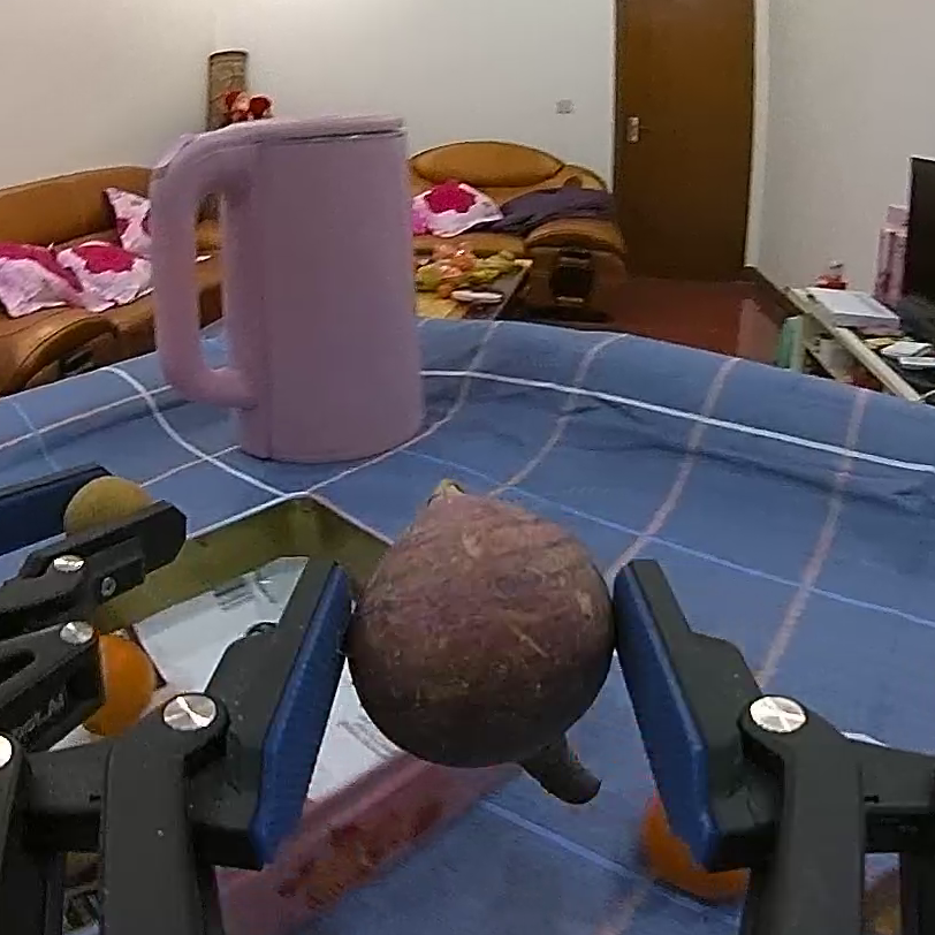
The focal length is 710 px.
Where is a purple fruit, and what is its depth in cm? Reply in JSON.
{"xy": [480, 637], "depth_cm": 9.8}
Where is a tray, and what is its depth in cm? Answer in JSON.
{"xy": [284, 522], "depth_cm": 31.4}
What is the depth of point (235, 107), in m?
3.968
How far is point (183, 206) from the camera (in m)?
0.357
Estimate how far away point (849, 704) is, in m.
0.237
